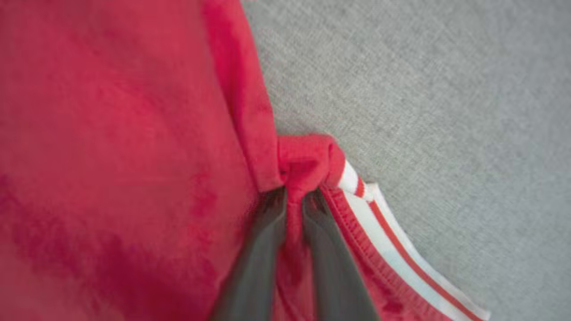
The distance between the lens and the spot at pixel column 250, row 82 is 8.1 centimeters.
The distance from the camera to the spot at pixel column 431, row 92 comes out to 9.4 centimeters.
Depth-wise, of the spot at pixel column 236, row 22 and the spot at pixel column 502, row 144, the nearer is the spot at pixel column 236, row 22.
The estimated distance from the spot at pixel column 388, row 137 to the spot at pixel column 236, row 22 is 7.6 centimeters.
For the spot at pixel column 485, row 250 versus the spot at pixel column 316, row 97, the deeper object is the spot at pixel column 485, row 250.
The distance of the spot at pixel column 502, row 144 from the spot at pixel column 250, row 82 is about 12.3 centimeters.
